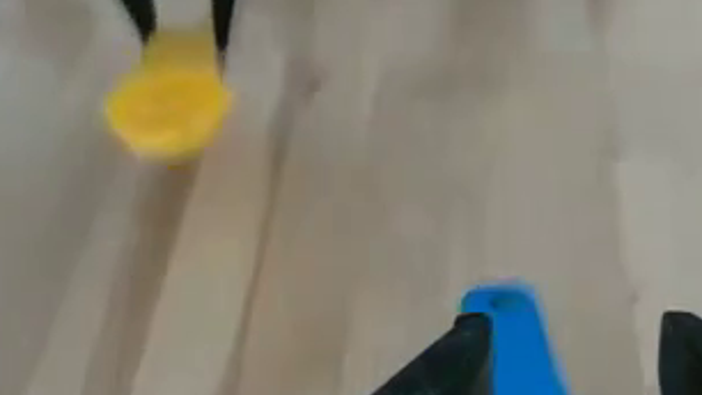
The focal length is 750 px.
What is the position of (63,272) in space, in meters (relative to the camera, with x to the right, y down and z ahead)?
(-0.139, 0.037, 0.402)

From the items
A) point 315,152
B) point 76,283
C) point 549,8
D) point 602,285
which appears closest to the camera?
point 602,285

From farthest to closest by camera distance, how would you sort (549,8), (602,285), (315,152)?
(549,8), (315,152), (602,285)

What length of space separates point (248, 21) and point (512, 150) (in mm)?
203

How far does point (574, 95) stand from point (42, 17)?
350mm

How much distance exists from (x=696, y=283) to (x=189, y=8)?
36.6 centimetres

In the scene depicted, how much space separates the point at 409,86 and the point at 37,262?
0.221m

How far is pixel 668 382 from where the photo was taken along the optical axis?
0.092 meters

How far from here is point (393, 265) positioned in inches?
14.94

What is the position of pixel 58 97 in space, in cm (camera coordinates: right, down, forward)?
(-16.8, -5.9, 48.3)

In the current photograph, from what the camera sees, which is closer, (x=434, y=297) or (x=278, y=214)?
(x=434, y=297)

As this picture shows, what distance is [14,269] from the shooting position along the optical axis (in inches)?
15.96

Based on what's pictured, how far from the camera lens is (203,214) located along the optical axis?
0.414 metres

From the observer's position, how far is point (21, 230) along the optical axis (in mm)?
421

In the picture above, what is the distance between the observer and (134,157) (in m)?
0.446

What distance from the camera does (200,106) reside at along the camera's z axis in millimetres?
394

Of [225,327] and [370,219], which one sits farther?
[370,219]

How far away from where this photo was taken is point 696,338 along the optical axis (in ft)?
0.283

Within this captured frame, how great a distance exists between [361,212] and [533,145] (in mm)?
106

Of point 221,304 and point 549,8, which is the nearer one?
point 221,304

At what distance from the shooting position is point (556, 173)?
405 mm

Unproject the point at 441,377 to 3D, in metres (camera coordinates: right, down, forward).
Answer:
(0.010, 0.020, 0.080)

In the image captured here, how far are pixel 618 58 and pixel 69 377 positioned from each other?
0.354 m
